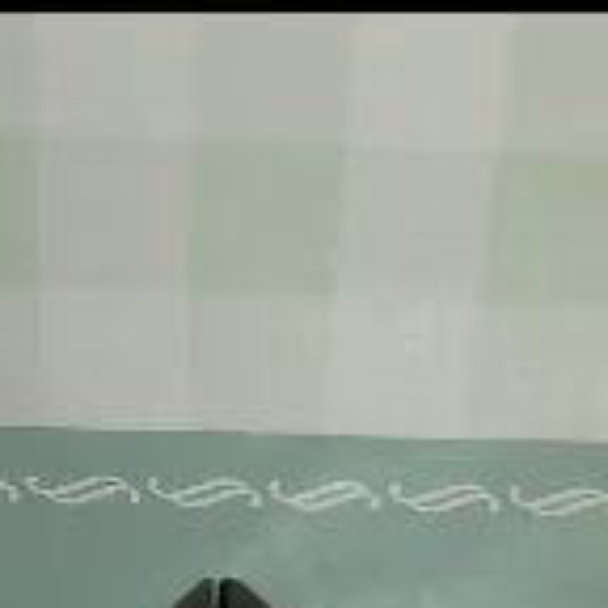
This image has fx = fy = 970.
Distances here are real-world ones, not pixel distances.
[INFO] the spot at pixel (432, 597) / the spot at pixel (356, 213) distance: 13.1 centimetres
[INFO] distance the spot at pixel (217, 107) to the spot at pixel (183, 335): 6.5 centimetres
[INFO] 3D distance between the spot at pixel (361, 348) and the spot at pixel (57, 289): 9.2 centimetres
